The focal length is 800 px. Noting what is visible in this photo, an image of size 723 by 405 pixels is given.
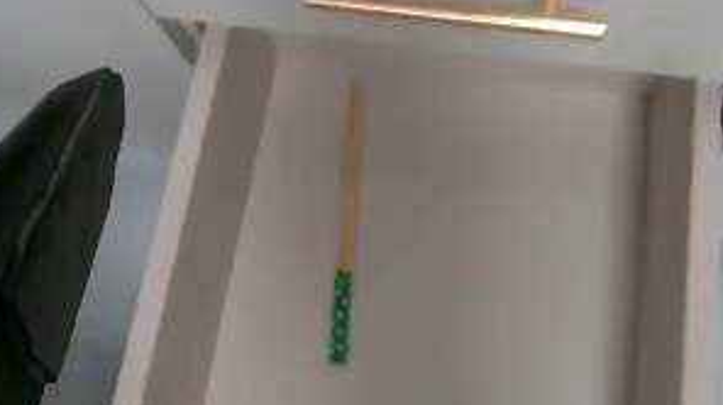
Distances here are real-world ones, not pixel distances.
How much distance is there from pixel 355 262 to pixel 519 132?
166 mm

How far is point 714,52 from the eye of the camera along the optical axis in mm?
387

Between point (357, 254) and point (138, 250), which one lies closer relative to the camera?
point (357, 254)

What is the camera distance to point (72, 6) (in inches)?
18.81

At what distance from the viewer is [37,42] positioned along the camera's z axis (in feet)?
1.810

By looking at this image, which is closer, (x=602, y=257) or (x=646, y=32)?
(x=646, y=32)

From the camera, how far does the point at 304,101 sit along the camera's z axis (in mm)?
656

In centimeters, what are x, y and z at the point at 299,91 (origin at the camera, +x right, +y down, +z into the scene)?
(-5.1, -9.2, 65.8)

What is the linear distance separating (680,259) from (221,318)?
1.127 ft

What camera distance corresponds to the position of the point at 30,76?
2.085 ft

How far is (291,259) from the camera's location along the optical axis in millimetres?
654

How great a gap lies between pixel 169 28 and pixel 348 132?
0.638 ft

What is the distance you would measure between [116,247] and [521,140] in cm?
62.7

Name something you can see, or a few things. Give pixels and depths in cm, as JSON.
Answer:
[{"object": "drawer", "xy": [665, 286], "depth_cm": 53.8}]

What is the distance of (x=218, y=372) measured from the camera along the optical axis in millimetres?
639

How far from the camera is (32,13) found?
0.497 m

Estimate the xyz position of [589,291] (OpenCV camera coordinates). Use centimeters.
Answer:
(17.5, 6.8, 62.3)

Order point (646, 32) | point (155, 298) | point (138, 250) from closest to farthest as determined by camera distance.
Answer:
point (646, 32) < point (155, 298) < point (138, 250)
